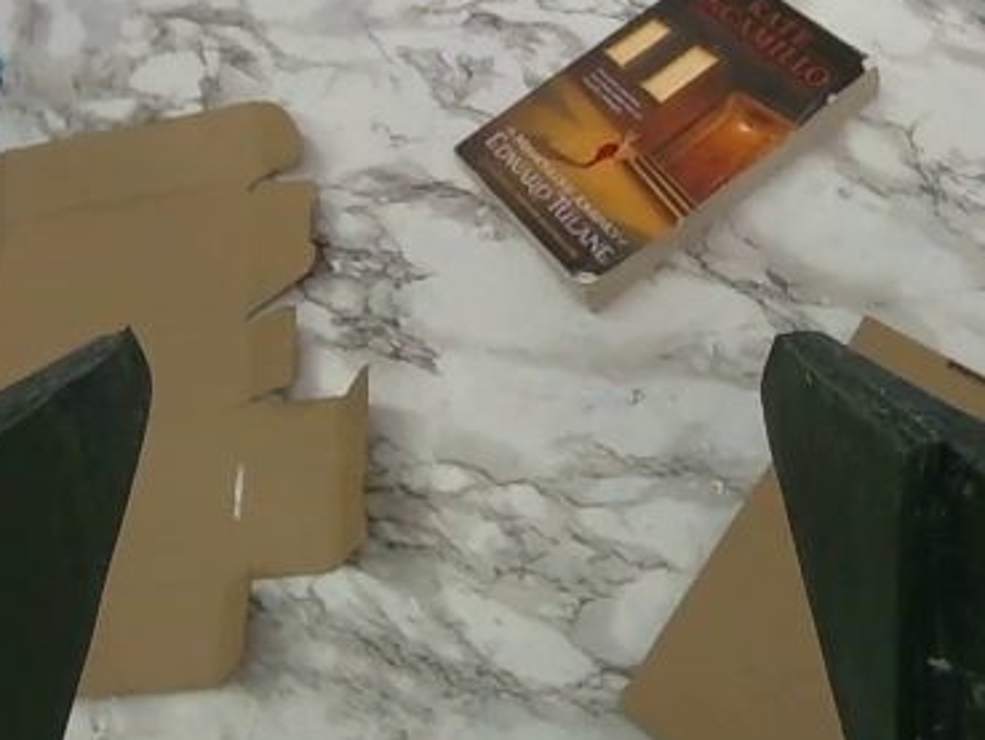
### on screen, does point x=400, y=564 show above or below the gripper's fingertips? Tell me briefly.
Point x=400, y=564 appears below the gripper's fingertips in the photo.

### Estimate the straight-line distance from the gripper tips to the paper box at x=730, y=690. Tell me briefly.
It's 32.7cm.

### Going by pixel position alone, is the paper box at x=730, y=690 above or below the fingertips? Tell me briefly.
The paper box at x=730, y=690 appears below the fingertips in the 2D image.

